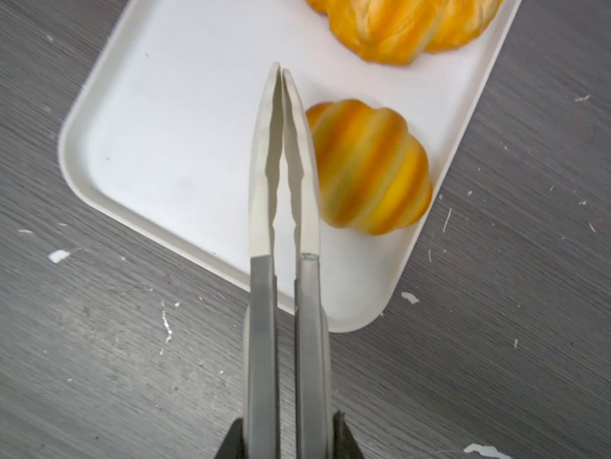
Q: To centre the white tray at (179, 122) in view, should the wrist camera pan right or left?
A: Left.
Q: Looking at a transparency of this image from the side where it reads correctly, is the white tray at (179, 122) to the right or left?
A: Left.
